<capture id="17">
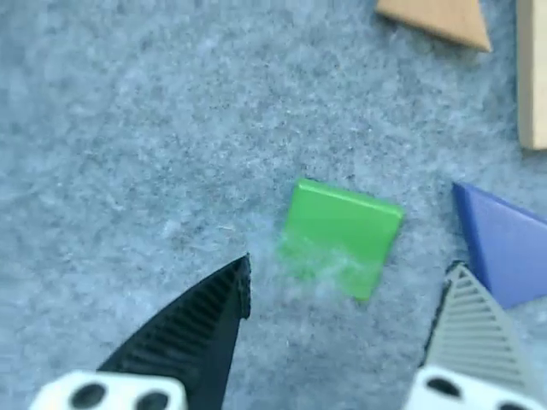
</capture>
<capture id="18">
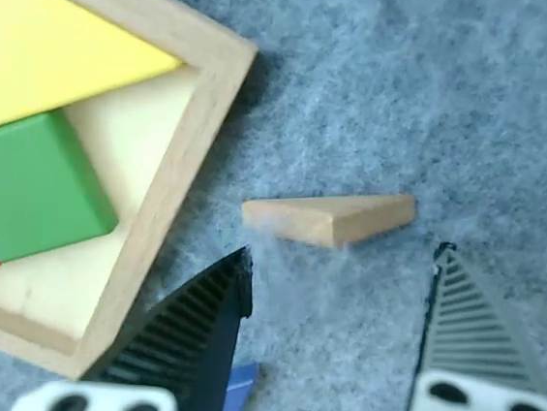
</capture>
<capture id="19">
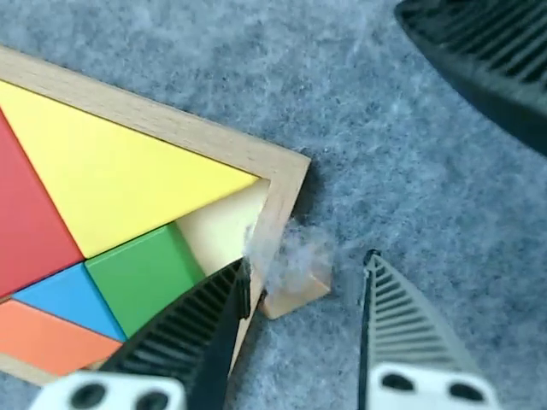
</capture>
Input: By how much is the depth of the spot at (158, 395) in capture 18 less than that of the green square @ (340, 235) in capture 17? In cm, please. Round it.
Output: 5 cm
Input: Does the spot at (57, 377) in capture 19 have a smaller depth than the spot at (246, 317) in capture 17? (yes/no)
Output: No
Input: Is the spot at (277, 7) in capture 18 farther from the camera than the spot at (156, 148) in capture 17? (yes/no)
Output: No
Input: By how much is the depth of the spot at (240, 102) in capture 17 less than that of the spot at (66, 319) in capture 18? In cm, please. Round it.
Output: 2 cm
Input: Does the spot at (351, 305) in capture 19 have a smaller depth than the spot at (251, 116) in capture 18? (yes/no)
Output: No
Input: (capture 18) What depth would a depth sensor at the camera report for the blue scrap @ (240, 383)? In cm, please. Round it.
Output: 14 cm
